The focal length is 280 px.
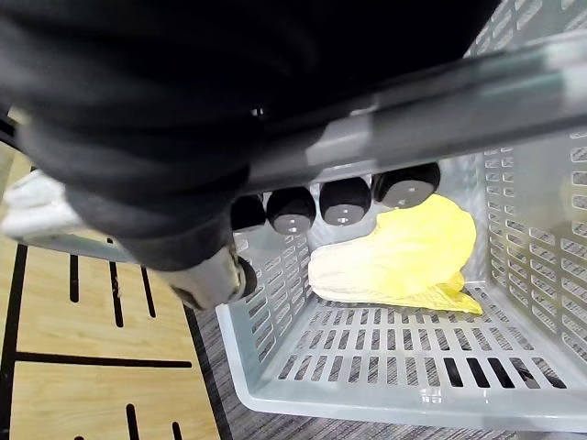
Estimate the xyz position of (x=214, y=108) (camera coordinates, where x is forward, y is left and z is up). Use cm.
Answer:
(4.8, 1.3, 2.1)

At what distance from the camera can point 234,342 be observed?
0.745 feet

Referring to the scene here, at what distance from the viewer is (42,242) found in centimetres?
10.6

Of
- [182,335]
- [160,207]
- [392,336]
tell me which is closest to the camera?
[160,207]

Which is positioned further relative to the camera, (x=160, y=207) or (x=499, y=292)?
(x=499, y=292)

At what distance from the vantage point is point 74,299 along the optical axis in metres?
0.604

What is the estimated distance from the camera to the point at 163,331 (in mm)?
749

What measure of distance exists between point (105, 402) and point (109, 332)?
15.5cm

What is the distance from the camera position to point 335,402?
0.220m

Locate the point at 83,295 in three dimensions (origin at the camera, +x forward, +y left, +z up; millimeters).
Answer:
(630, 460, -147)

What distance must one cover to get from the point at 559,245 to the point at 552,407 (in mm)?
114

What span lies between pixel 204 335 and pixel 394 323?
0.745 metres

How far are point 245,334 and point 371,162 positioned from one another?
0.682 feet

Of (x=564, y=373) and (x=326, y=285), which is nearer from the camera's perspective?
(x=564, y=373)

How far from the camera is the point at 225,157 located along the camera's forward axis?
5.5cm

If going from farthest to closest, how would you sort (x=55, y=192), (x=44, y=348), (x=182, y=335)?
(x=182, y=335), (x=44, y=348), (x=55, y=192)

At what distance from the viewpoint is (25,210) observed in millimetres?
92

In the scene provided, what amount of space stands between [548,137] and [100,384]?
2.248 feet

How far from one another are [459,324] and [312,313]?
0.150 meters

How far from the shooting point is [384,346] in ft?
0.855

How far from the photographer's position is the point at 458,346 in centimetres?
24.2

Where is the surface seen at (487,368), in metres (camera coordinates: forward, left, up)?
(0.217, -0.158, -0.109)

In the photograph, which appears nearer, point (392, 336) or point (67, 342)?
point (392, 336)
